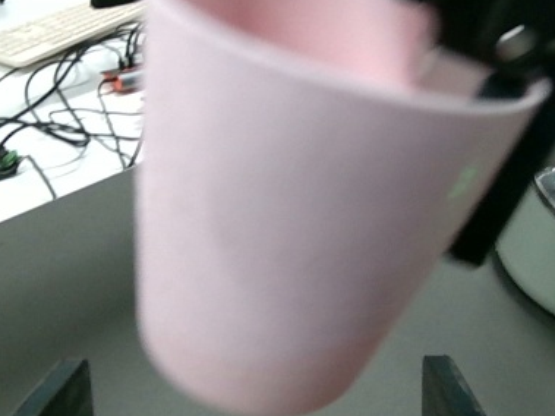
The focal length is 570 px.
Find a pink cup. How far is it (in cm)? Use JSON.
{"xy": [324, 150], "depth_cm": 11.3}
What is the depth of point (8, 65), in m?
0.940
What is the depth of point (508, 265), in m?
0.797
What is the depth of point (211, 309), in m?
0.144
